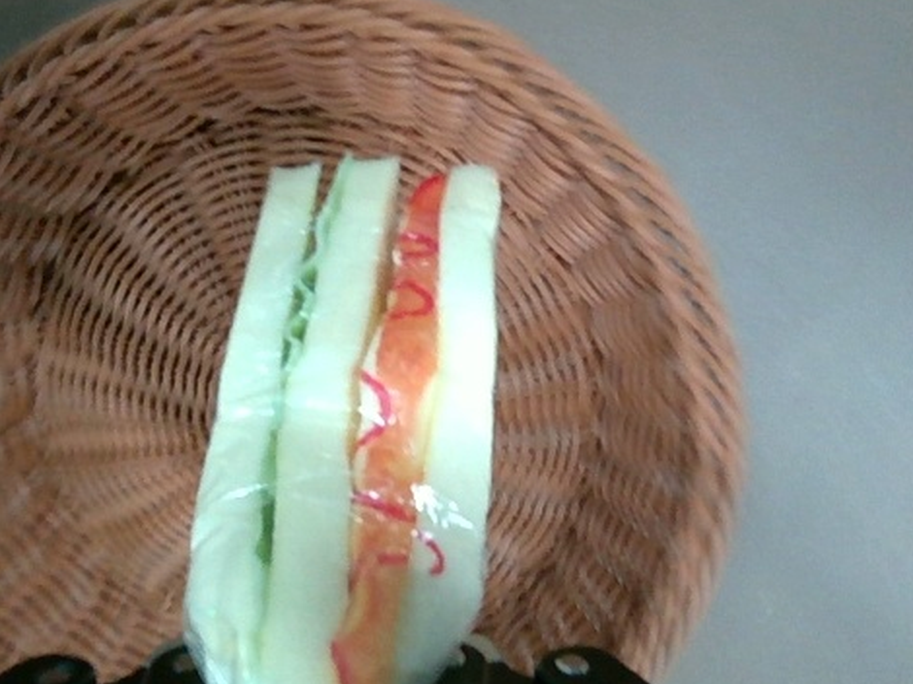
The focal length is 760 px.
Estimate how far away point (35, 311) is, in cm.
27.4
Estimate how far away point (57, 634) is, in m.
0.268
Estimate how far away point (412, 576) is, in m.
0.102
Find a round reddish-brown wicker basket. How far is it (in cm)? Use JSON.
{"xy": [49, 290], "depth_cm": 27.4}
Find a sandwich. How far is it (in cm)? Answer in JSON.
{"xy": [338, 543], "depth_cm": 10.3}
